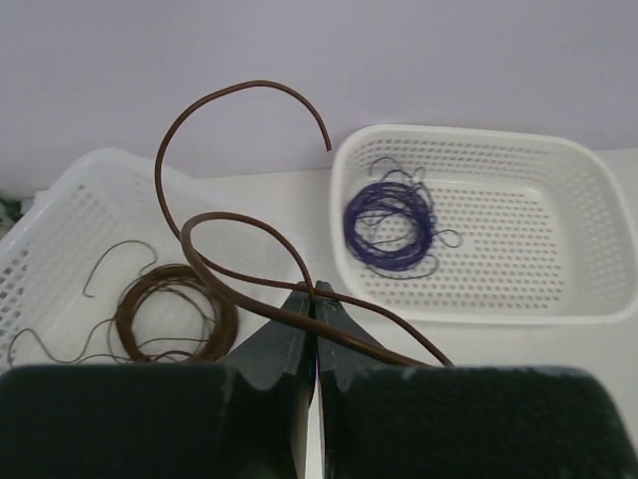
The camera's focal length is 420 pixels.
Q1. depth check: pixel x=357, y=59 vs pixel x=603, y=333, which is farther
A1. pixel x=603, y=333

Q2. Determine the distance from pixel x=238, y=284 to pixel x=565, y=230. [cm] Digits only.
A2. 44.1

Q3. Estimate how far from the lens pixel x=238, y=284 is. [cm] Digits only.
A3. 49.5

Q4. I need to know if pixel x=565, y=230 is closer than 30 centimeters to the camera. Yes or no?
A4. no

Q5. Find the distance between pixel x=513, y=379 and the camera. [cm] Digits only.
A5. 3.3

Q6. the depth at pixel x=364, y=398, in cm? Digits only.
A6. 3.3

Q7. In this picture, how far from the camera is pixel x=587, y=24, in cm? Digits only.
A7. 41.6

